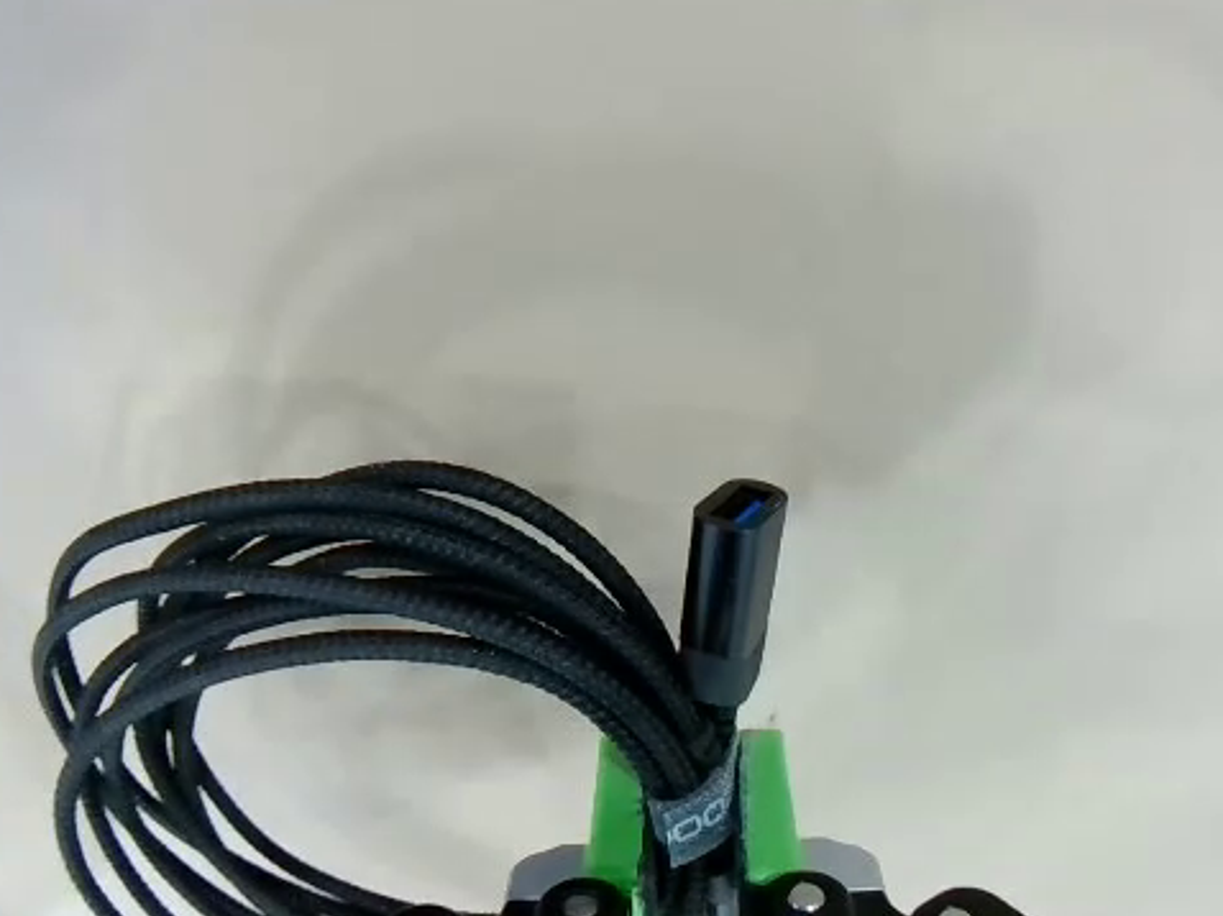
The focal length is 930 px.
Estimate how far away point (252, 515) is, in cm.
12.4
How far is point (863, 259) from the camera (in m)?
0.154
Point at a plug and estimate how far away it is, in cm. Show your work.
Pixel: (733, 592)
Endpoints: (709, 704), (745, 479)
Apparent size = sqrt((745 - 709)^2 + (704 - 479)^2) = 228 px
Real size ≈ 3.3 cm
Depth = focal length * real size / apparent size = 930 * 3.3 / 228 = 13.5 cm
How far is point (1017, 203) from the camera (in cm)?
14.8
